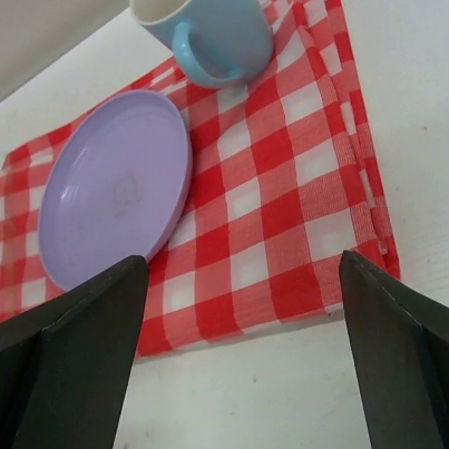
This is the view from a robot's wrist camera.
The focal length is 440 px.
- How far do I need to slide sideways to line up with the cloth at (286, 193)?
- Right by 1.0 inches.
- left/right distance from the fingertips to the mug
- Left by 1.5 inches.
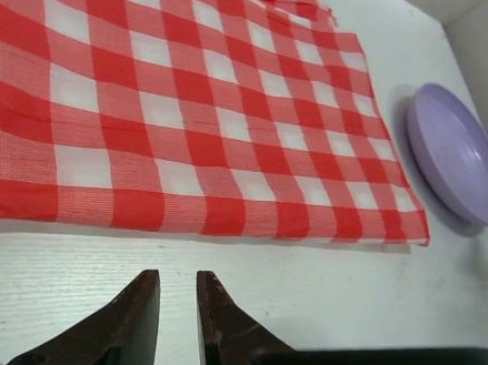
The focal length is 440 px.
- How far do I need to slide sideways to line up with the cloth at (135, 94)?
- Left by 1.5 inches.
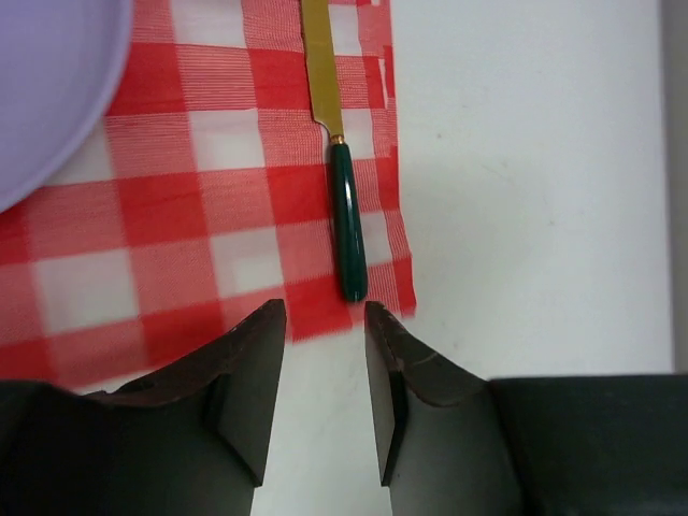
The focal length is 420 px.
- How far do I need to slide sideways to line up with the knife?
- Right by 0.3 inches.
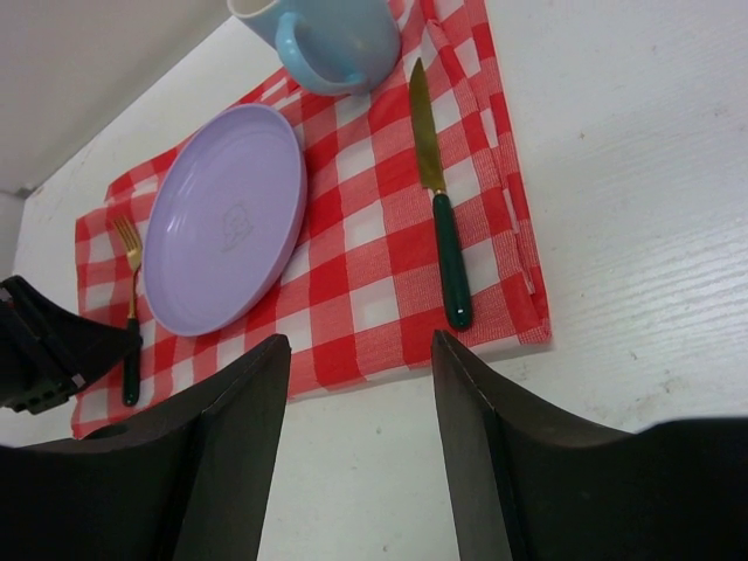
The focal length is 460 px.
- How far do I need to slide sideways to line up with the knife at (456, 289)?
- Right by 1.9 inches.
